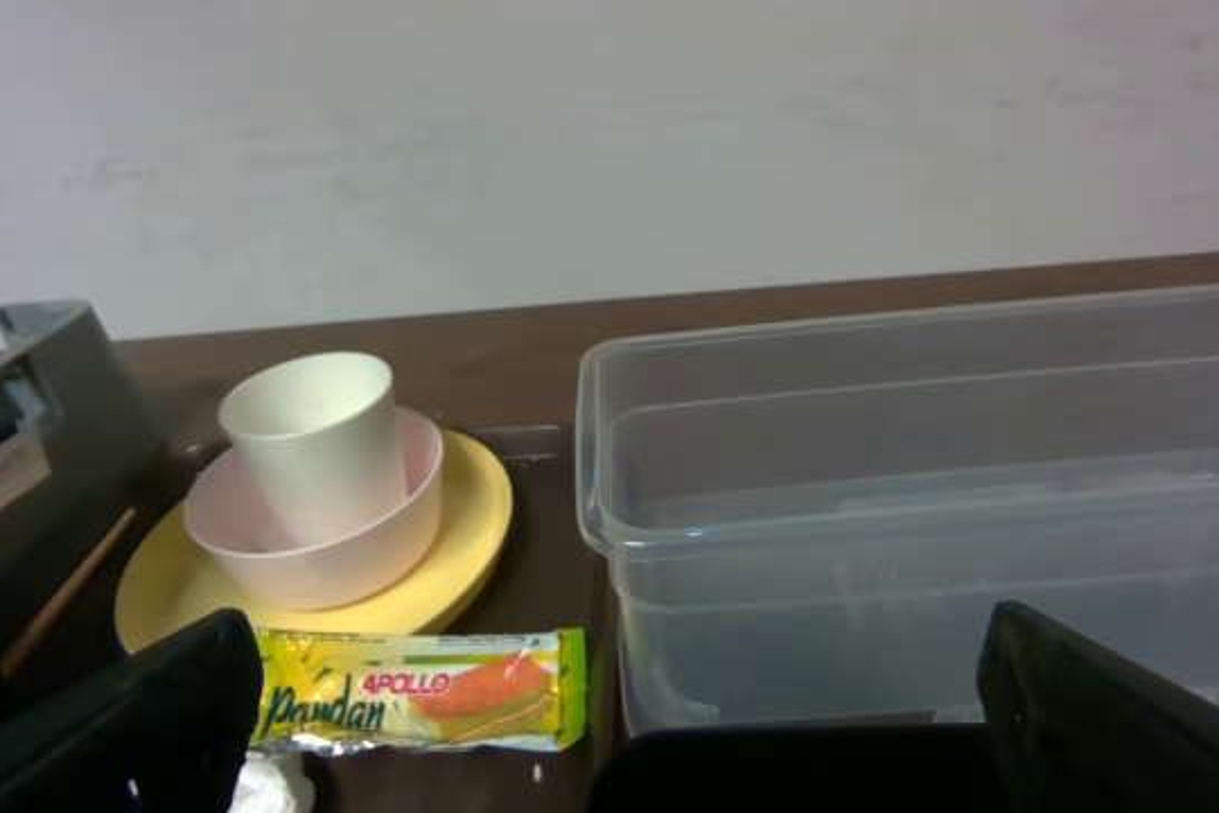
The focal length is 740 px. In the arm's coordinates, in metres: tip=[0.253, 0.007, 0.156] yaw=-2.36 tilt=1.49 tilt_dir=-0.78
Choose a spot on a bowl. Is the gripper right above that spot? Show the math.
Bowl: pixel (341, 531)
Where the gripper would land: below the image
Offset right in the image ≈ -0.134 m
Offset up in the image ≈ 0.189 m
Image right, in the arm's axes = (cos(yaw), sin(yaw)) = (cos(-2.36), sin(-2.36)) = (-0.710, -0.704)
Image up, in the arm's axes = (-sin(yaw), cos(yaw)) = (0.704, -0.710)
Move = offset right * image right + offset up * image up = -0.134 * (-0.710, -0.704) + 0.189 * (0.704, -0.710) = (0.228, -0.040) m
Goal = tip + move = (0.253, 0.007) + (0.228, -0.040) = (0.481, -0.033) m
Distance to move = sqrt(0.228^2 + (-0.040)^2) = 0.231 m
Lined up (within 0.02 m)? 0.231 >= 0.02, so no
